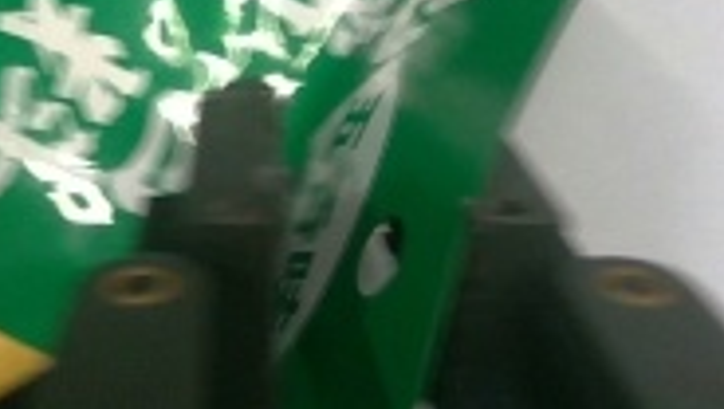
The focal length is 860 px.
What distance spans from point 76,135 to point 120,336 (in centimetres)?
5.5

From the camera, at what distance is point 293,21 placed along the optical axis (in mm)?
120

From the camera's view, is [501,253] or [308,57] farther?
[308,57]

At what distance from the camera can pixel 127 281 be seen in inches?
2.83

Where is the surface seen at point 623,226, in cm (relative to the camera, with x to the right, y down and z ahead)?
(3.7, 0.3, 12.9)

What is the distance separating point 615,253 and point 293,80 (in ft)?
0.17

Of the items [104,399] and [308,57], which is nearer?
[104,399]

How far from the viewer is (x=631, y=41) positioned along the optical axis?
13.9cm

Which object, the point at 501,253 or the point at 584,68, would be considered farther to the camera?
the point at 584,68

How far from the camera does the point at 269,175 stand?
82 millimetres

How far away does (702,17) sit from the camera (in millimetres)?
141

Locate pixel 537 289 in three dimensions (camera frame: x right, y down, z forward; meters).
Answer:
(0.015, 0.007, 0.078)

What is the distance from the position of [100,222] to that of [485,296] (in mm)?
55

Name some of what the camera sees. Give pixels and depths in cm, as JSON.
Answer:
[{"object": "green foil", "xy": [76, 84], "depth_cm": 11.4}]

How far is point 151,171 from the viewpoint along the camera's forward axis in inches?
4.44

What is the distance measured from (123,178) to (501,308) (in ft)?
0.18

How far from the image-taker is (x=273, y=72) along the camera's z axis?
0.12 metres

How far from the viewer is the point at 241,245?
76 mm
